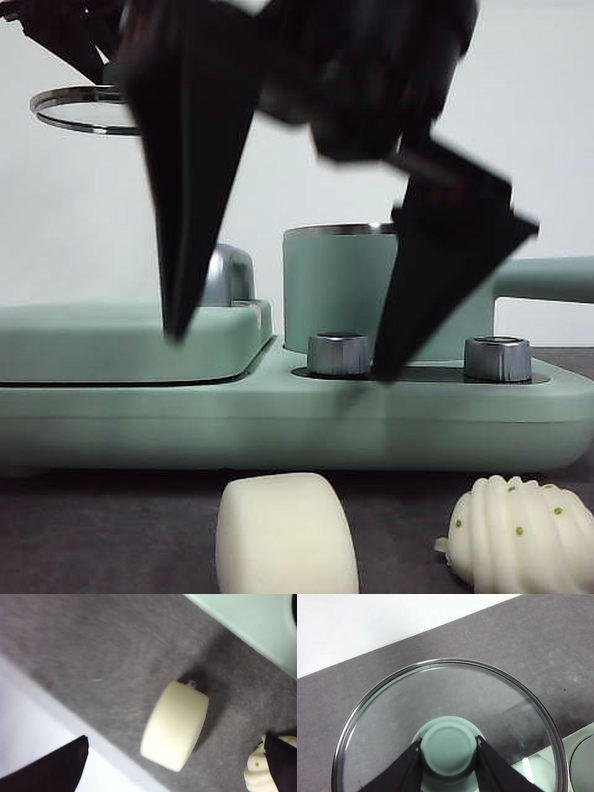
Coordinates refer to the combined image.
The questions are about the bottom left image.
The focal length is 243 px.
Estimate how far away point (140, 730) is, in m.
0.214
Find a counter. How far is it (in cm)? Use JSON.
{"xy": [97, 636], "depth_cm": 20.4}
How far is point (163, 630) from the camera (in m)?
0.190
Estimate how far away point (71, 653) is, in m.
0.213
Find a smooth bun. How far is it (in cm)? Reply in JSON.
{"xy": [176, 725], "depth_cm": 16.2}
